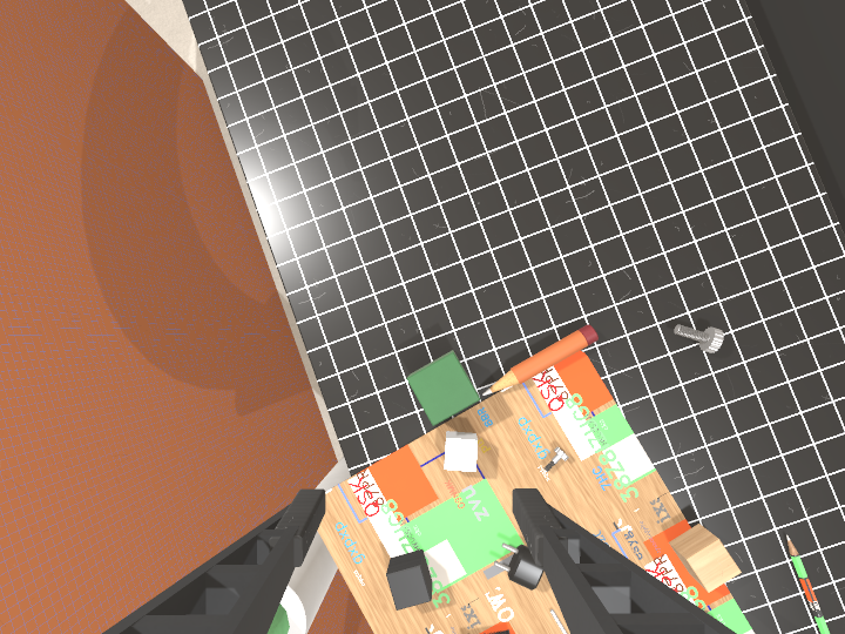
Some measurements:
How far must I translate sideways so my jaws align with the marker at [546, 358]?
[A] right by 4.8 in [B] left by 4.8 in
A
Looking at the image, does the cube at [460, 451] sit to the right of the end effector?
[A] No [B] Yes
B
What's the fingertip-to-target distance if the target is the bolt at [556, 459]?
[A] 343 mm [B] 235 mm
A
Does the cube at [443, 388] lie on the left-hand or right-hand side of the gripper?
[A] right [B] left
A
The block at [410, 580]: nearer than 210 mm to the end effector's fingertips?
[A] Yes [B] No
B
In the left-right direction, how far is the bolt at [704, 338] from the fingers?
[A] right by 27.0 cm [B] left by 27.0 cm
A
